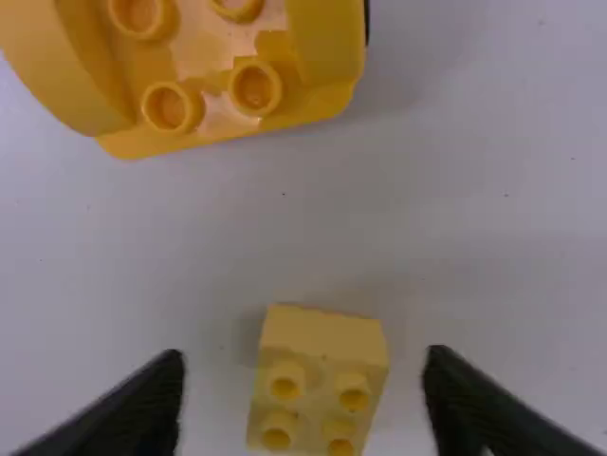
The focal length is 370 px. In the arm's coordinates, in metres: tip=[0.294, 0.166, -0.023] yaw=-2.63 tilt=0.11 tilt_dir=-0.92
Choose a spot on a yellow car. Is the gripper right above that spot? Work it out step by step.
Yellow car: pixel (223, 120)
Going straight down, the gripper lands at: (307, 369)
Gap right in the image ≈ -0.014 m
Gap up in the image ≈ 0.061 m
Image right, in the arm's axes = (cos(yaw), sin(yaw)) = (cos(-2.63), sin(-2.63)) = (-0.872, -0.490)
Image up, in the arm's axes = (-sin(yaw), cos(yaw)) = (0.490, -0.872)
Move = gap right · image right + gap up · image up = -0.014 · (-0.872, -0.490) + 0.061 · (0.490, -0.872) = (0.042, -0.046) m
Target = tip + move = (0.294, 0.166) + (0.042, -0.046) = (0.336, 0.120) m
Distance to move = √(0.042² + (-0.046)²) = 0.062 m
Lined up (within 0.02 m)? 0.062 ≥ 0.02, so no
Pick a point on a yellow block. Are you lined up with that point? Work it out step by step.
Yellow block: pixel (321, 333)
Going straight down, the gripper lands at: (307, 369)
Gap right in the image ≈ 0.004 m
Gap up in the image ≈ 0.008 m
Image right, in the arm's axes = (cos(yaw), sin(yaw)) = (cos(-2.63), sin(-2.63)) = (-0.872, -0.490)
Image up, in the arm's axes = (-sin(yaw), cos(yaw)) = (0.490, -0.872)
Move = gap right · image right + gap up · image up = 0.004 · (-0.872, -0.490) + 0.008 · (0.490, -0.872) = (0.000, -0.009) m
Target = tip + move = (0.294, 0.166) + (0.000, -0.009) = (0.294, 0.157) m
Distance to move = √(0.000² + (-0.009)²) = 0.009 m
Lined up (within 0.02 m)? 0.009 < 0.02, so yes
